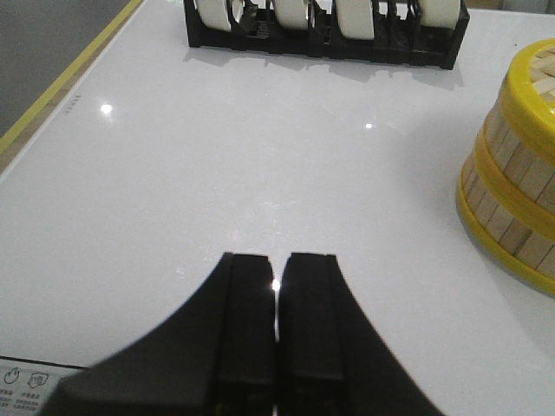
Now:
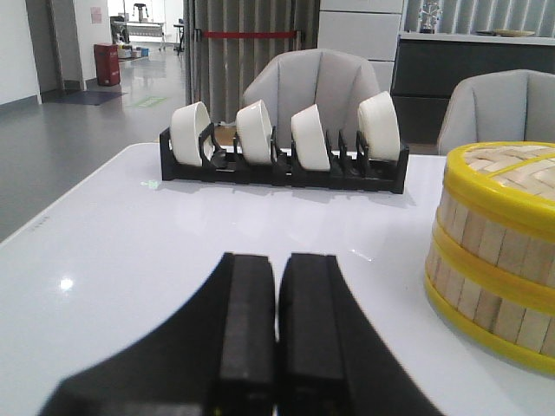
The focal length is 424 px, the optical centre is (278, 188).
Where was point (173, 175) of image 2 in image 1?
[200, 41]
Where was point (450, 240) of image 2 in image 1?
[492, 163]
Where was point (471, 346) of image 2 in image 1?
[491, 263]
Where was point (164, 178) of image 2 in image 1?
[191, 45]
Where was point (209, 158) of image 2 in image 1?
[238, 19]
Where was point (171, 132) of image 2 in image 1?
out of view
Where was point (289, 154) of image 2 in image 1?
[328, 13]
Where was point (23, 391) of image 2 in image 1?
[83, 291]
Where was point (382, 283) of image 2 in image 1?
[413, 189]
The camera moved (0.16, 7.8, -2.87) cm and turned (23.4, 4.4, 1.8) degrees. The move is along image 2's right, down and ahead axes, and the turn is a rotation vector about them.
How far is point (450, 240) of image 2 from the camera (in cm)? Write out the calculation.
Match in image 1: (492, 163)
Lens distortion: small
Corrected for the turn = (492, 163) rotated by (-23.4, -4.4, -1.8) degrees = (465, 334)
Disparity in y = 334 - 240 = 94 px
Pixels from centre = 334 - 188 = 146 px
Depth = (focal length · move down - pixels from centre · move ahead) / disparity = (424 · 7.8 - 146 · (-2.87)) / 94 = (3307.2 - (-419.02)) / 94 = 3726.22 / 94 = 39.6 cm
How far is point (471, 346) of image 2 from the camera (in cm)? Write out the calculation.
Match in image 1: (491, 263)
Lens distortion: small
Corrected for the turn = (491, 263) rotated by (-23.4, -4.4, -1.8) degrees = (489, 453)
Disparity in y = 453 - 346 = 107 px
Pixels from centre = 453 - 188 = 265 px
Depth = (focal length · move down - pixels from centre · move ahead) / disparity = (424 · 7.8 - 265 · (-2.87)) / 107 = (3307.2 - (-760.55)) / 107 = 4067.75 / 107 = 38.0 cm
